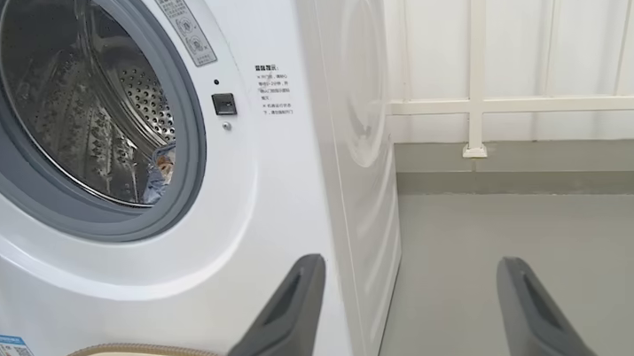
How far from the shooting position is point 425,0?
106.0 centimetres

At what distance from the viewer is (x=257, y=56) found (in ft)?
1.301

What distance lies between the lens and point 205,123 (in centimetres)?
46.4

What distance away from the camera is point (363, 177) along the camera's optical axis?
0.558m

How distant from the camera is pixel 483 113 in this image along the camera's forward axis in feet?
3.537

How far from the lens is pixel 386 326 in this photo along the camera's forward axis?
727mm

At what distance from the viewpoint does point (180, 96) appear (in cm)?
45.5

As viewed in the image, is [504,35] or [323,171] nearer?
[323,171]

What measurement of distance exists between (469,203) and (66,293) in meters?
0.854

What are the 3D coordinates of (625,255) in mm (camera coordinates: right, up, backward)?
(624, -157, -780)

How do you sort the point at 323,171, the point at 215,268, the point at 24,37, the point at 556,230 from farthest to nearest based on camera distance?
the point at 556,230 > the point at 24,37 > the point at 215,268 > the point at 323,171

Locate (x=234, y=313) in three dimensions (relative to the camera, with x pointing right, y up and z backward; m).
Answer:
(-0.097, -0.164, -0.542)

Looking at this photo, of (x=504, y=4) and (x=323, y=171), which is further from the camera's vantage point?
(x=504, y=4)

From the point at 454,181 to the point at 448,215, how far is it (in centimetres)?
10.3

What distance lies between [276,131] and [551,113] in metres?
1.004

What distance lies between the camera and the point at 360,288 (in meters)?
0.550

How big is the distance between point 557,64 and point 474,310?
0.708 metres

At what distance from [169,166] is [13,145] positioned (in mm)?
187

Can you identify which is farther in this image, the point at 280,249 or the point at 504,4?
the point at 504,4

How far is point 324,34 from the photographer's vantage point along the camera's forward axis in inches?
16.91

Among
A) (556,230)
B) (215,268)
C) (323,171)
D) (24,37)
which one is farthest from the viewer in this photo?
(556,230)

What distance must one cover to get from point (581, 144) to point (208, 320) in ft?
3.578

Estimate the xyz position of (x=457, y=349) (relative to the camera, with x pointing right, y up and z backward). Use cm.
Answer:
(22.1, -27.3, -65.1)
